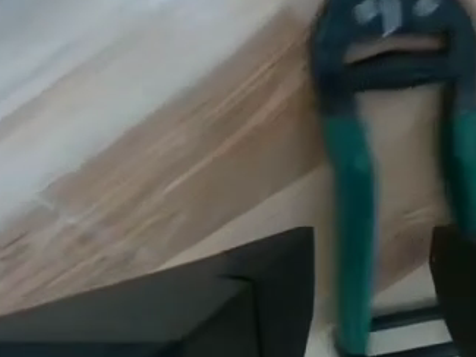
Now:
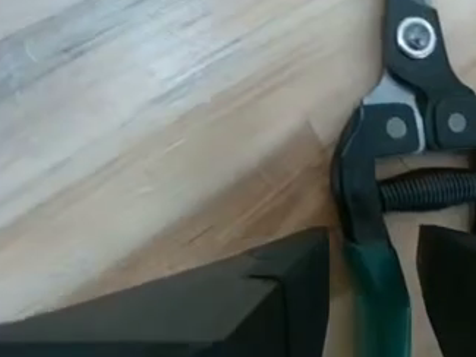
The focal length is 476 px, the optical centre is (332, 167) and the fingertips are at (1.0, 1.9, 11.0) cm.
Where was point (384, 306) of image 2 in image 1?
[358, 186]
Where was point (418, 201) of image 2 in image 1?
[390, 81]
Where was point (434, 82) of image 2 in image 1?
out of view
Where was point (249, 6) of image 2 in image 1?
out of view
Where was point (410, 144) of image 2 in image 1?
[377, 28]
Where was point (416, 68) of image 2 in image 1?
out of view
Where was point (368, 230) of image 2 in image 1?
[342, 106]
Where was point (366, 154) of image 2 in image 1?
[338, 39]
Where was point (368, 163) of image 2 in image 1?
[340, 47]
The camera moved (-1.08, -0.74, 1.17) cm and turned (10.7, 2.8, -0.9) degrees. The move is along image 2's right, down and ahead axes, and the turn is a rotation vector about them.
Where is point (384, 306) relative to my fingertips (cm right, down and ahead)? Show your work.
Match in image 1: (358, 186)
Lens distortion: small
Corrected for the turn = (358, 186) rotated by (-10.7, -2.8, 0.9) degrees = (334, 277)
Parallax in x = 334 - 384 = -50 px
Pixels from centre = 334 - 332 = 2 px
Depth = (focal length * move right - pixels from centre * move ahead) / parallax = (476 * (-1.08) - 2 * 1.17) / (-50) = (-514.08 - 2.34) / (-50) = -516.42 / (-50) = 10.3 cm
Right of the camera = (x - centre x) * depth / focal length = (384 - 332) * 10.3 / 476 = 1.1 cm
Down from the camera = (y - centre y) * depth / focal length = (306 - 167) * 10.3 / 476 = 3.0 cm
Offset = (right, down, depth) - fingertips = (1.1, 3.0, 10.3) - (1.0, 1.9, 11.0) = (0.1, 1.1, -0.7) cm
Would the fingertips close on that exact spot? yes
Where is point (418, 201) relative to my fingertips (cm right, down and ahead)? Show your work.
Match in image 1: (390, 81)
Lens distortion: small
Corrected for the turn = (390, 81) rotated by (-10.7, -2.8, 0.9) degrees = (366, 172)
Parallax in x = 366 - 418 = -52 px
Pixels from centre = 366 - 332 = 34 px
Depth = (focal length * move right - pixels from centre * move ahead) / parallax = (476 * (-1.08) - 34 * 1.17) / (-52) = (-514.08 - 39.78) / (-52) = -553.86 / (-52) = 10.7 cm
Right of the camera = (x - centre x) * depth / focal length = (418 - 332) * 10.7 / 476 = 1.9 cm
Down from the camera = (y - centre y) * depth / focal length = (201 - 167) * 10.7 / 476 = 0.8 cm
Offset = (right, down, depth) - fingertips = (1.9, 0.8, 10.7) - (1.0, 1.9, 11.0) = (0.9, -1.1, -0.3) cm
Would the fingertips close on that exact spot? maybe
